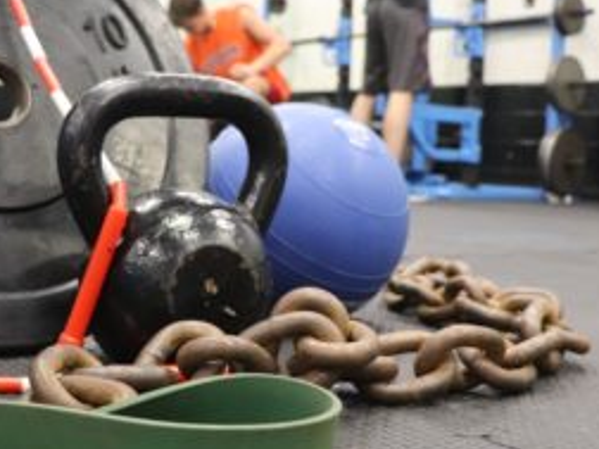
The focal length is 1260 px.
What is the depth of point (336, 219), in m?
1.27
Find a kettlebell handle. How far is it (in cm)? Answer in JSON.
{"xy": [167, 103], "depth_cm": 100.5}
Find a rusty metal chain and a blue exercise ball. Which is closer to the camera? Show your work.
Rusty metal chain: pixel (348, 345), depth ~ 94.3 cm
Blue exercise ball: pixel (326, 203), depth ~ 127.5 cm
Depths: 94.3 < 127.5
Closer: rusty metal chain
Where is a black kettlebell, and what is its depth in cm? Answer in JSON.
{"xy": [177, 222], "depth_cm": 99.7}
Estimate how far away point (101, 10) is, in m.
1.24
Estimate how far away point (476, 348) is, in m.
1.04
